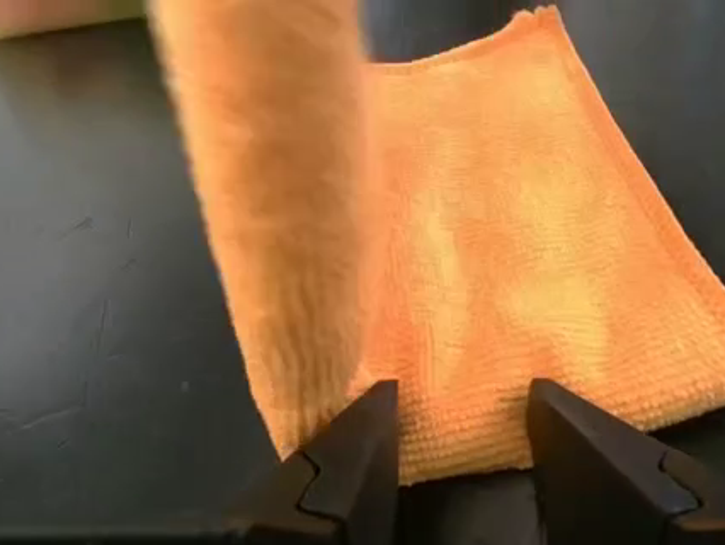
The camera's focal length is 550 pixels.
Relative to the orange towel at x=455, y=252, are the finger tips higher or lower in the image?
The finger tips are lower in the image.
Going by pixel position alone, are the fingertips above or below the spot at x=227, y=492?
The fingertips appear above the spot at x=227, y=492 in the picture.
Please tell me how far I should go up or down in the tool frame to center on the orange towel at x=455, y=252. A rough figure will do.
The up/down offset of the orange towel from the tool axis, in the gripper's own frame, is 0.02 meters up.
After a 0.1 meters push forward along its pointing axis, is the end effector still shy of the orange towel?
no
